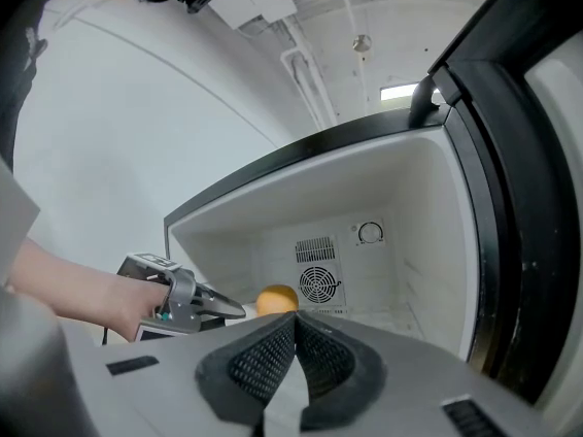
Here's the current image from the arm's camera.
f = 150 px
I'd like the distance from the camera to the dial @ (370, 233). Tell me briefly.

26.9 centimeters.

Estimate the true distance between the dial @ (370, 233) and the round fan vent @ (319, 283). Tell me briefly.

Roughly 14.3 centimeters in a straight line.

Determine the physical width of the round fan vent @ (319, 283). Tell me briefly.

Somewhere near 8.0 centimeters.

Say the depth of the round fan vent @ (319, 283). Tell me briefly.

Roughly 31.2 centimeters from the viewpoint.

